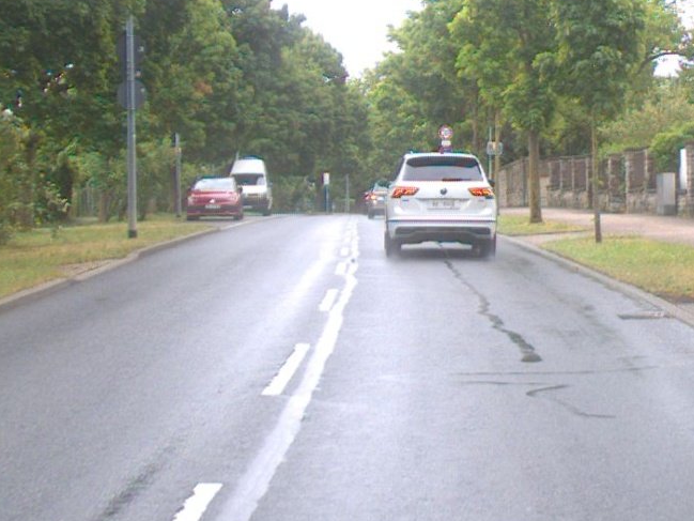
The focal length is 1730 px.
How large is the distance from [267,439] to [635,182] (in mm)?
46420

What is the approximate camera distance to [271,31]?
259ft

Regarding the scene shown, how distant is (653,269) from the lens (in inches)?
871

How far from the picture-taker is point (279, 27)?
80.5 meters

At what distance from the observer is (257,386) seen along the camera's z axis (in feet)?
38.7

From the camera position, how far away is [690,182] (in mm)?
44692

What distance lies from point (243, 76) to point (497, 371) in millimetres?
60432

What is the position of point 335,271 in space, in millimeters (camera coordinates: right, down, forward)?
(-142, 130, 23372)

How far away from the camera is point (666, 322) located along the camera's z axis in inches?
627

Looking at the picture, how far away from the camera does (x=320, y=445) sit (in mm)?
9636

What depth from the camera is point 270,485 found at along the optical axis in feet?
26.8

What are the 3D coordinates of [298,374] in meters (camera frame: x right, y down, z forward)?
(-0.33, 0.76, 12.39)

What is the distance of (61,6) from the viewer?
27873 mm

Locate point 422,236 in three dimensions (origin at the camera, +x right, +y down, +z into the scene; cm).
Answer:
(121, -35, 2744)

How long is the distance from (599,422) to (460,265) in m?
15.2
